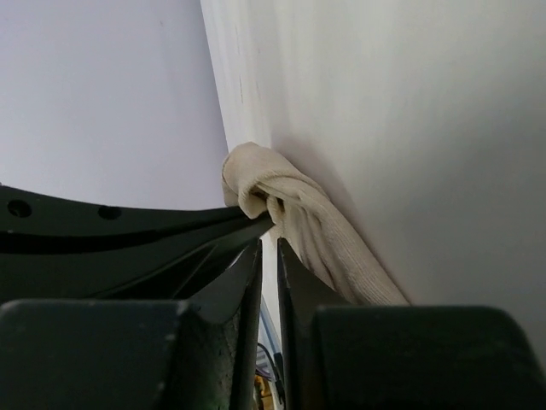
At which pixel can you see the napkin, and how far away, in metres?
[317,232], 0.128 metres

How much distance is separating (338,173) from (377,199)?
2.5 cm

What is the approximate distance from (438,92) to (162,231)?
0.130 metres

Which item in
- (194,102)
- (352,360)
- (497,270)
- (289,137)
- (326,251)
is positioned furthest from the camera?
(194,102)

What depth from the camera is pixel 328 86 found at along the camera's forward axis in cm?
10.9

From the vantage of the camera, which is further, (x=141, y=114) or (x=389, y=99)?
(x=141, y=114)

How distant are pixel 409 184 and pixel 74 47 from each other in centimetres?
48.6

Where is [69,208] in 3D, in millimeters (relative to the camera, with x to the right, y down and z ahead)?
(-87, -1, 143)

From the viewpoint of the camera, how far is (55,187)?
491mm

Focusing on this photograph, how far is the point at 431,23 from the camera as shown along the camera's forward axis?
0.198ft

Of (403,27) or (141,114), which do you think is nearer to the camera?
(403,27)

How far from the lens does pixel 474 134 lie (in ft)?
0.187

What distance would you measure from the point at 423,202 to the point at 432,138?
0.049ft

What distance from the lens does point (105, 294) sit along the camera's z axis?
0.132 m

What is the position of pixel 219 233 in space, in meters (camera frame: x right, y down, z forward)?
(-0.027, 0.012, 0.168)

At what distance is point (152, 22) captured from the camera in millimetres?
433

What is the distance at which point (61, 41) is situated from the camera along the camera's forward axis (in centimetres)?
41.4

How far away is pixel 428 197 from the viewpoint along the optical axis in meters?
0.073
